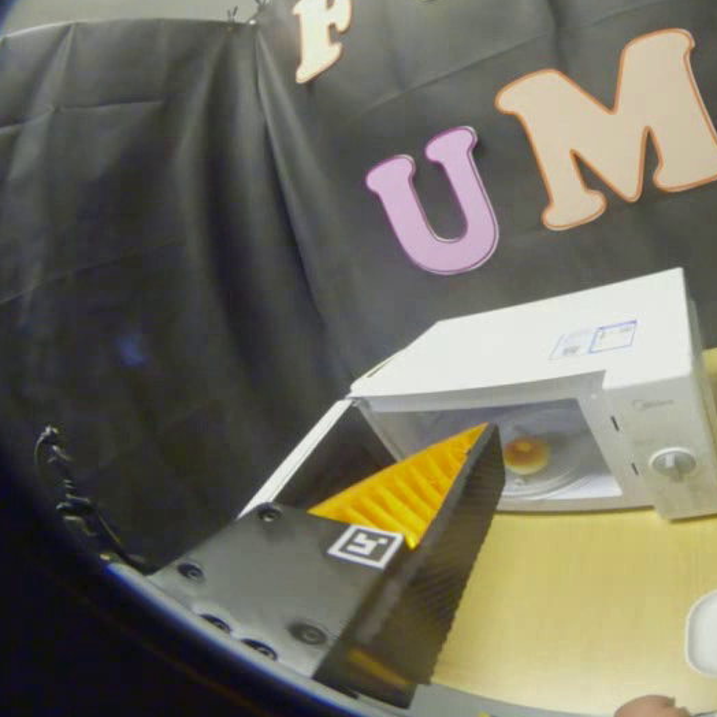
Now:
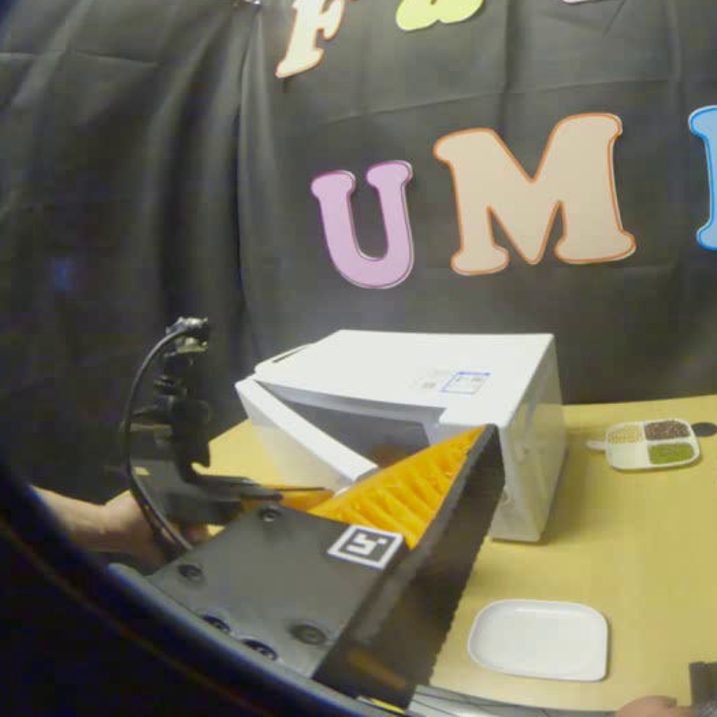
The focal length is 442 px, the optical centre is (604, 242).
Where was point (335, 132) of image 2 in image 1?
[379, 118]
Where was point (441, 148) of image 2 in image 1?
[503, 100]
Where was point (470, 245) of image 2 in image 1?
[559, 196]
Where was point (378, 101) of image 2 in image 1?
[418, 75]
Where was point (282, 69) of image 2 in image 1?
[301, 73]
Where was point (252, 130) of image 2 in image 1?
[286, 142]
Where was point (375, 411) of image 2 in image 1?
[512, 397]
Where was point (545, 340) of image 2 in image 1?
[676, 275]
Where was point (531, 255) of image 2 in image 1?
[629, 191]
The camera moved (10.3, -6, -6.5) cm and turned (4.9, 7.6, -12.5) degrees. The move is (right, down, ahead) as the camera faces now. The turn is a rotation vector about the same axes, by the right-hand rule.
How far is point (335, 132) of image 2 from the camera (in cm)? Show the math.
Same point in image 1: (379, 118)
Lens distortion: too large to triangulate
Depth by eye ≈ 85.4 cm
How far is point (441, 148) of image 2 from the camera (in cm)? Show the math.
Same point in image 1: (503, 100)
Lens distortion: too large to triangulate
Depth by eye ≈ 83.4 cm
